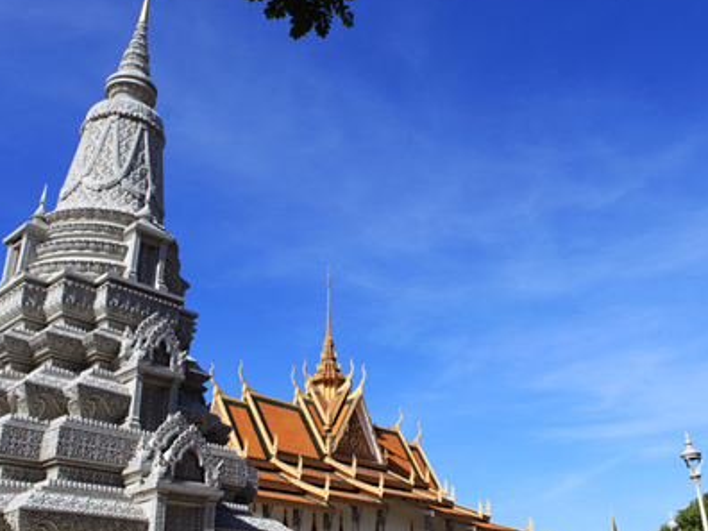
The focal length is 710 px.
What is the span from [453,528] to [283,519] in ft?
24.7

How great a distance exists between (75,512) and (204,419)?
3.25m

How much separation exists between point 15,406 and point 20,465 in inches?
44.2

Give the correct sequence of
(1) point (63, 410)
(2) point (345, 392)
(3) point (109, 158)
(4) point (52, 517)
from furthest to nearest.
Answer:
(2) point (345, 392), (3) point (109, 158), (1) point (63, 410), (4) point (52, 517)

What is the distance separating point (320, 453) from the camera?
2495cm

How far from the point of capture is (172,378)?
466 inches

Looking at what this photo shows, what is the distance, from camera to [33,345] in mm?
11842

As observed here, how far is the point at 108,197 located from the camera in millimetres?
13885

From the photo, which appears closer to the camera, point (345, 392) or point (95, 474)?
point (95, 474)

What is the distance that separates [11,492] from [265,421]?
14749 millimetres

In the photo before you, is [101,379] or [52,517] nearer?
[52,517]

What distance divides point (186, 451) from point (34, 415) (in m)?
2.21

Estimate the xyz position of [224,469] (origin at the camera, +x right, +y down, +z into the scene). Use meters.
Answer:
(-2.09, 3.33, 12.03)

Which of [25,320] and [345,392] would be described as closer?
[25,320]

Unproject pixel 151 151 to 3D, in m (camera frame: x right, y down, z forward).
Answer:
(-4.15, -2.38, 14.96)

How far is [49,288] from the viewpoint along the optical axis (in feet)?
40.5

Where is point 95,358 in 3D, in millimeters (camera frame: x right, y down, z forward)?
(-4080, 1464, 11798)

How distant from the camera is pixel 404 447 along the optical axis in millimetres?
29986

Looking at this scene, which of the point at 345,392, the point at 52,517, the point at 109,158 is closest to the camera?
the point at 52,517

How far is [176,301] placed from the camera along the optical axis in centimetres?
1314

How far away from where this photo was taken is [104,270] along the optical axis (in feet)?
42.2

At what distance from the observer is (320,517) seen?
22.4m

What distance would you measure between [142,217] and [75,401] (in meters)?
3.93
